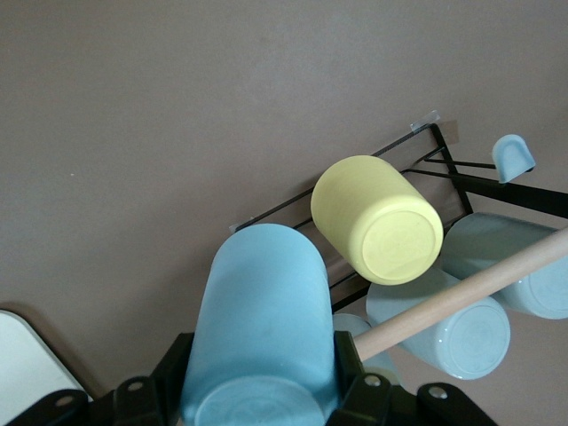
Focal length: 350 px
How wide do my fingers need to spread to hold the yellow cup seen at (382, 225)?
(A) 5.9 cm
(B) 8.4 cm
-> A
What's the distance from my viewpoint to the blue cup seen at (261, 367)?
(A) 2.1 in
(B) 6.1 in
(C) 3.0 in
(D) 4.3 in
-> D
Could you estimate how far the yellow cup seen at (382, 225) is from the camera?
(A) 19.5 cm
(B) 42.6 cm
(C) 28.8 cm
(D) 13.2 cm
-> A
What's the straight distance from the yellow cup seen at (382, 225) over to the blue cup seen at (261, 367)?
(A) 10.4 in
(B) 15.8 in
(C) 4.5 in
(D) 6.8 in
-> C
